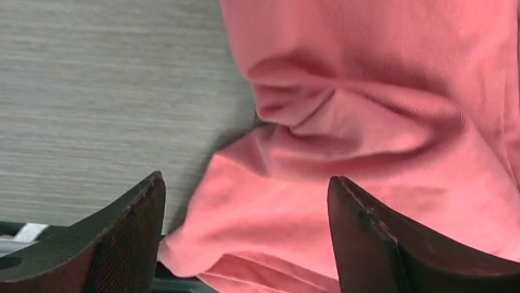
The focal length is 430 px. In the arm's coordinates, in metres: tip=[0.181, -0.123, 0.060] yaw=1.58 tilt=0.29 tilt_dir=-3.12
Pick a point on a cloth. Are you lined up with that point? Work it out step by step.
Cloth: at (414, 9)
Where the gripper would land: (250, 109)
Gap right in the image ≈ 0.059 m
Gap up in the image ≈ 0.049 m
Image right, in the arm's axes = (cos(yaw), sin(yaw)) = (cos(1.58), sin(1.58)) = (-0.009, 1.000)
Image up, in the arm's axes = (-sin(yaw), cos(yaw)) = (-1.000, -0.009)
Move = gap right * image right + gap up * image up = 0.059 * (-0.009, 1.000) + 0.049 * (-1.000, -0.009) = (-0.050, 0.059) m
Target = tip + move = (0.181, -0.123) + (-0.050, 0.059) = (0.131, -0.064) m
Distance to move = sqrt((-0.050)^2 + 0.059^2) = 0.077 m
Lined up (within 0.02 m)? 0.077 >= 0.02, so no
